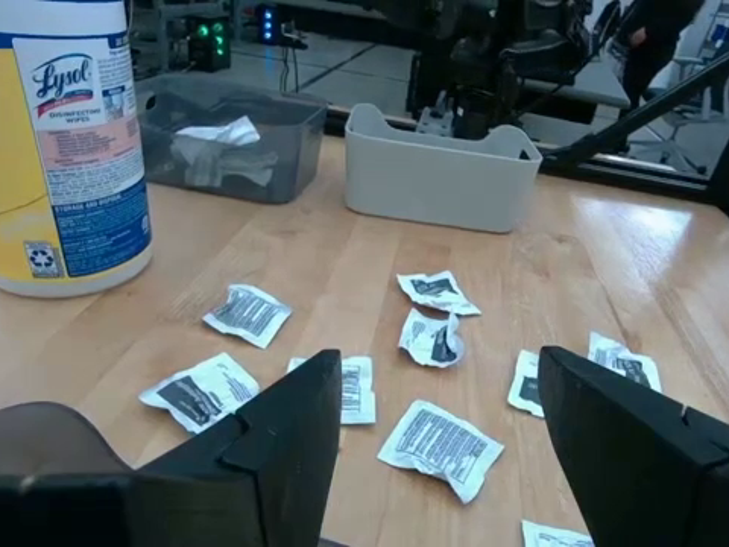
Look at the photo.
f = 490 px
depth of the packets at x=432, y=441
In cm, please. 25.9
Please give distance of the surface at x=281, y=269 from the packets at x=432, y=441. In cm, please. 19.6
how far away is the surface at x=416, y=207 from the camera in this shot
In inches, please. 18.8
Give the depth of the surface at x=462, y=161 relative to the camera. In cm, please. 43.3
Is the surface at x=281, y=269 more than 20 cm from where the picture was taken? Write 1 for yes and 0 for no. 1
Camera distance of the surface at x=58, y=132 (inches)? 11.2
